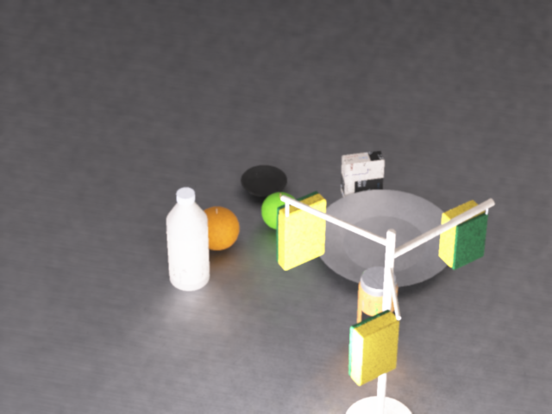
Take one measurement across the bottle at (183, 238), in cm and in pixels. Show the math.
Physical size ≈ 6.7 cm
Opposite edges: (168, 239), (207, 238)
Size in the image = sqrt((207 - 168)^2 + (239 - 238)^2) = 39 px
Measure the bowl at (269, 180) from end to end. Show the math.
Physical size ≈ 8.4 cm
Opposite edges: (241, 180), (286, 180)
Size in the image = 286 - 241 = 45 px
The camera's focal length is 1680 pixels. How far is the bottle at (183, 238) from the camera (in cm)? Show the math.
Depth = focal length * physical size / size in the image = 1680 * 6.7 / 39 = 288.6 cm
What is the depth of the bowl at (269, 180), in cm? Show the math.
Depth = focal length * physical size / size in the image = 1680 * 8.4 / 45 = 313.6 cm
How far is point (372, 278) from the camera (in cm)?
271.0
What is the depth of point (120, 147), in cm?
317.3
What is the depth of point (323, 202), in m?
2.478
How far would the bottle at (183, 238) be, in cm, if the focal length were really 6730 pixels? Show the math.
Depth = focal length * physical size / size in the image = 6730 * 6.7 / 39 = 1156.2 cm
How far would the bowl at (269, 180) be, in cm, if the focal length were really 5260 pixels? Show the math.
Depth = focal length * physical size / size in the image = 5260 * 8.4 / 45 = 981.9 cm
